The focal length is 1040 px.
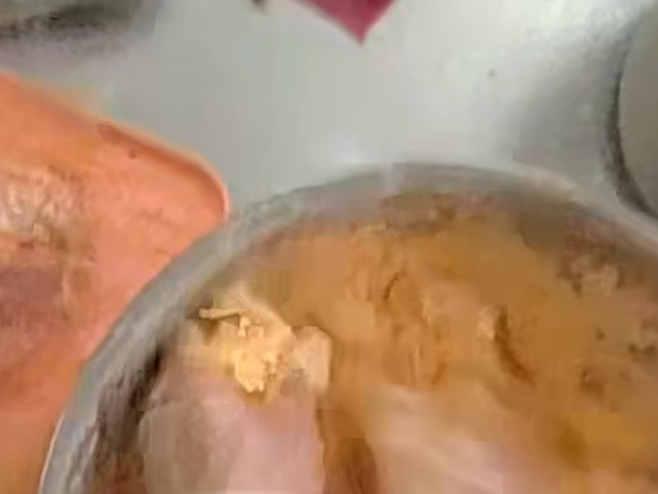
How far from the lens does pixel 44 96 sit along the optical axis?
0.571 meters

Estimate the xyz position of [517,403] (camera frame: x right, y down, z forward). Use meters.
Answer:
(0.101, 0.084, 0.565)

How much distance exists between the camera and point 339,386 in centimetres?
54.9

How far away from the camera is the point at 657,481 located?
55.0 cm

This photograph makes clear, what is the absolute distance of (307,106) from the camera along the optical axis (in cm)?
63.6

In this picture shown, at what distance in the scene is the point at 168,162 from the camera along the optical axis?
59.1 centimetres

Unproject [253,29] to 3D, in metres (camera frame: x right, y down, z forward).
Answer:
(-0.045, -0.129, 0.621)

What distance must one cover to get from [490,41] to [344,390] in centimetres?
23.8

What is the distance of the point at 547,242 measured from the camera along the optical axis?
0.517 metres

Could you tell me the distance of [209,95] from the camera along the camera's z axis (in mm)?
623

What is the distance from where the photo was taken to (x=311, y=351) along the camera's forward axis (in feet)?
1.616

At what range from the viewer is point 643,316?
1.781 ft

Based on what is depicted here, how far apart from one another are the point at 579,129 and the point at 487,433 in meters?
0.207

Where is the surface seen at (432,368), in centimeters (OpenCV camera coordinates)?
(5.4, 6.5, 55.3)
